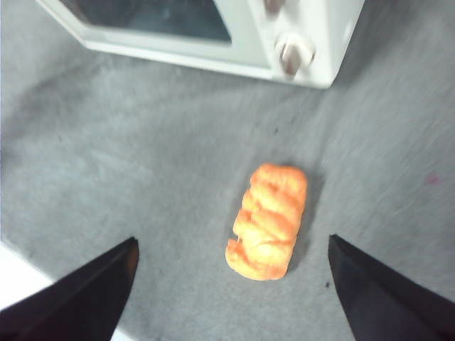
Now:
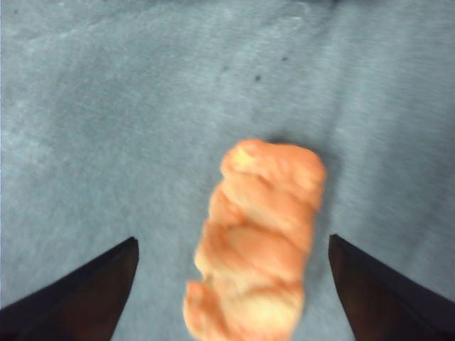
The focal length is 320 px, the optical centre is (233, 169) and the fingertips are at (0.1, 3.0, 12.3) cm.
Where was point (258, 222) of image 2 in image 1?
[267, 208]
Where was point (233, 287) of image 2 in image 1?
[252, 241]
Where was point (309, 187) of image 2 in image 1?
[296, 190]
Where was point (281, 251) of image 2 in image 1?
[278, 223]
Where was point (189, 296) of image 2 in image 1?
[229, 246]
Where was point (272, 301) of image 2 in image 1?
[272, 248]
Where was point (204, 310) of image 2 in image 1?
[236, 252]
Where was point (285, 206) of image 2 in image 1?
[282, 200]
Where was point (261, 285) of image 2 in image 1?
[267, 240]
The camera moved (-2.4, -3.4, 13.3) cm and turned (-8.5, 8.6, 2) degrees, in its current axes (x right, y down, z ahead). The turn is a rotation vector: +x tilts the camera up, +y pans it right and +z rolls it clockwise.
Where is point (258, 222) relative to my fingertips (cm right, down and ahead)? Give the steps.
In image 1: (267, 208)
Lens distortion: small
Corrected for the turn = (267, 208) rotated by (8.5, -8.6, -2) degrees = (219, 160)
Disparity in y = 160 − 222 = -62 px
Pixels from centre = 160 − 169 = -9 px
Depth = (focal length × move down − pixels from centre × move ahead) / disparity = (320 × (-3.4) − (-9) × 13.3) / (-62) = (-1088 − (-119.7)) / (-62) = -968.3 / (-62) = 15.6 cm
Right of the camera = (x − centre x) × depth / focal length = (258 − 233) × 15.6 / 320 = 1.2 cm
Down from the camera = (y − centre y) × depth / focal length = (222 − 169) × 15.6 / 320 = 2.6 cm
Offset = (right, down, depth) − fingertips = (1.2, 2.6, 15.6) − (0.1, 3.0, 12.3) = (1.1, -0.4, 3.3) cm
If I closed now, would that point be between the fingertips? no
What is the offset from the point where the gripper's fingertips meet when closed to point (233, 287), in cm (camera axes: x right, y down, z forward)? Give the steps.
In image 1: (252, 241)
Lens distortion: small
Corrected for the turn = (252, 241) rotated by (8.5, -8.6, -2) degrees = (206, 193)
Disparity in y = 193 − 287 = -94 px
Pixels from centre = 193 − 169 = 24 px
Depth = (focal length × move down − pixels from centre × move ahead) / disparity = (320 × (-3.4) − 24 × 13.3) / (-94) = (-1088 − 319.2) / (-94) = -1407.2 / (-94) = 15.0 cm
Right of the camera = (x − centre x) × depth / focal length = (233 − 233) × 15.0 / 320 = 0.0 cm
Down from the camera = (y − centre y) × depth / focal length = (287 − 169) × 15.0 / 320 = 5.5 cm
Offset = (right, down, depth) − fingertips = (0.0, 5.5, 15.0) − (0.1, 3.0, 12.3) = (-0.1, 2.5, 2.7) cm
If I closed now, would that point be between the fingertips? no
